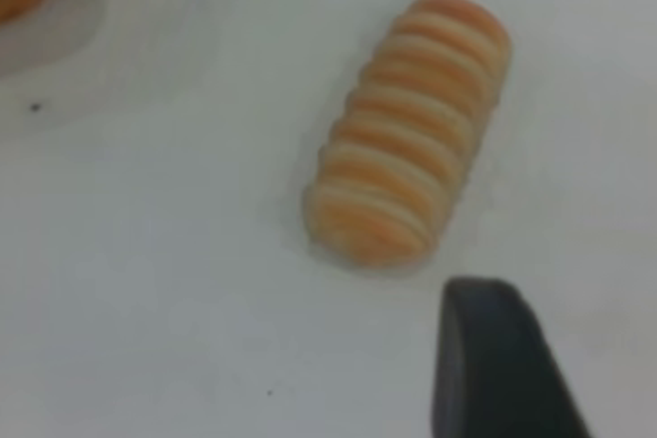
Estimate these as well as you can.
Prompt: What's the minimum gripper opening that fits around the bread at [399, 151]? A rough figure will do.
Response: Around 61 millimetres

